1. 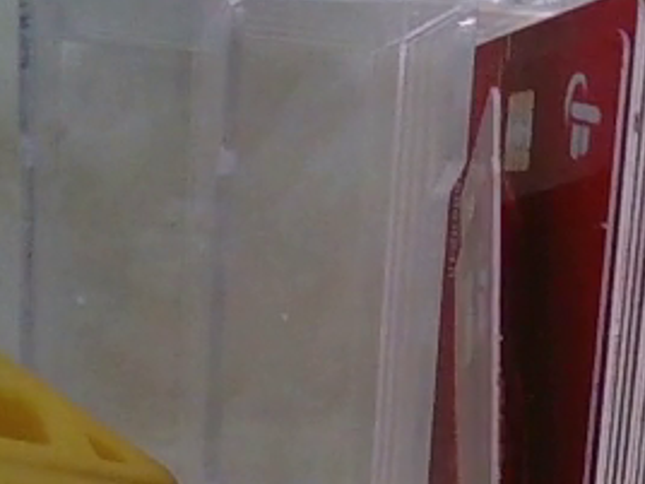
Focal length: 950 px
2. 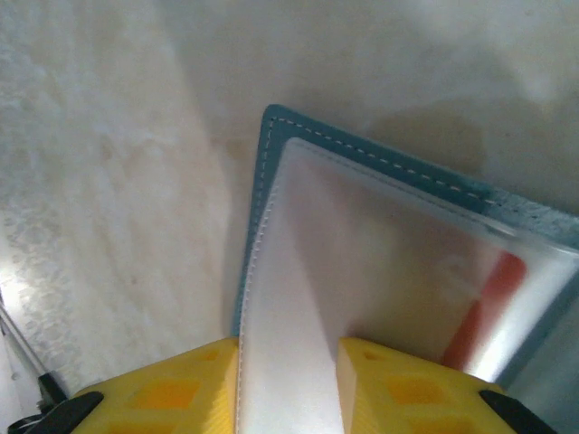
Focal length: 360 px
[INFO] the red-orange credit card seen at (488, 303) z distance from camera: 0.070 metres
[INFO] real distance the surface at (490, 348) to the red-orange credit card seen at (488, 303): 0.010 metres
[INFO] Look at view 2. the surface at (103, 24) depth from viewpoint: 0.150 metres
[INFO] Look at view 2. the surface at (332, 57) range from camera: 0.085 metres
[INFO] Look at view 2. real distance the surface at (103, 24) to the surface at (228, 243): 0.111 metres
